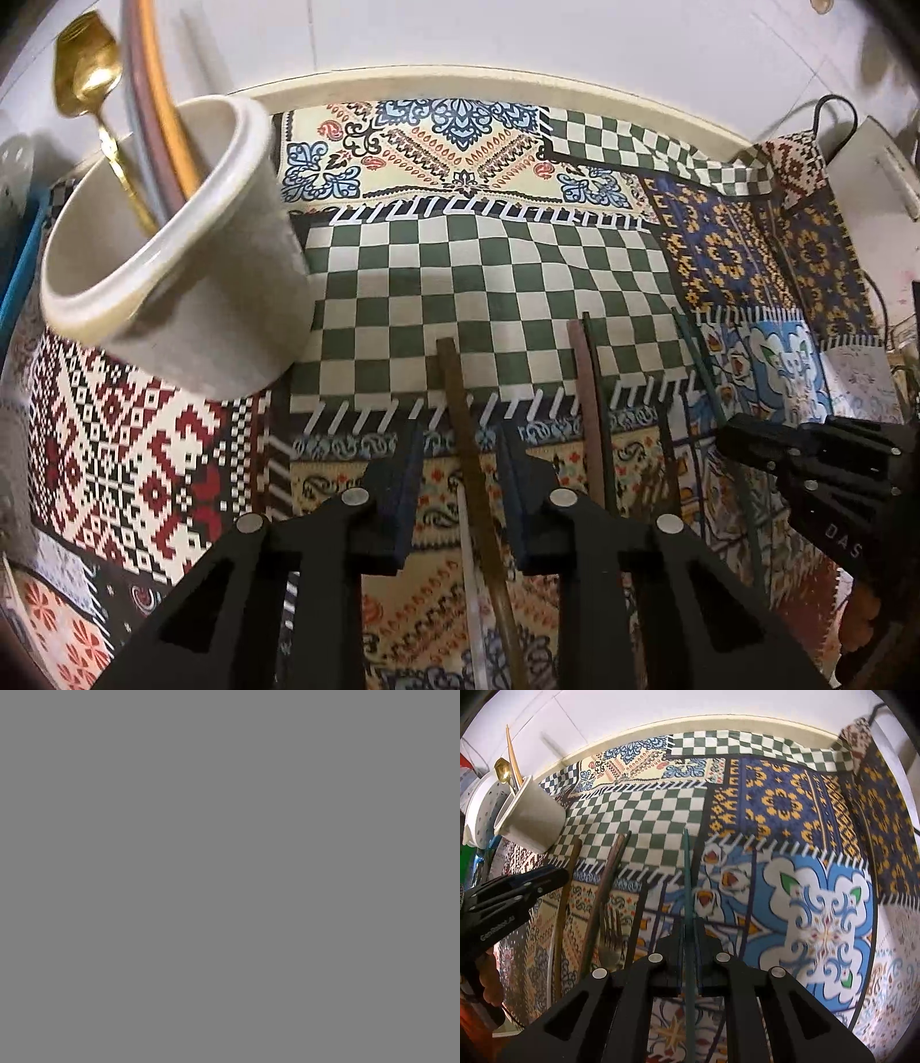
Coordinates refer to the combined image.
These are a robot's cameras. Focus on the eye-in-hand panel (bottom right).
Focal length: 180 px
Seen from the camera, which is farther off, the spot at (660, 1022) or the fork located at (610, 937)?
The fork located at (610, 937).
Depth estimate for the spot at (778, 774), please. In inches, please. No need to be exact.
6 inches.
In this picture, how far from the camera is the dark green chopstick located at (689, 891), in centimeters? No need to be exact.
13 centimeters.
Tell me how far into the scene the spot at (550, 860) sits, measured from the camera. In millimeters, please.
191 millimeters.
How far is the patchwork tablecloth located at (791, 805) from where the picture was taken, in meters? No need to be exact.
0.14 meters.
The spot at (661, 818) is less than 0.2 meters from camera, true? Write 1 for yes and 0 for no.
1
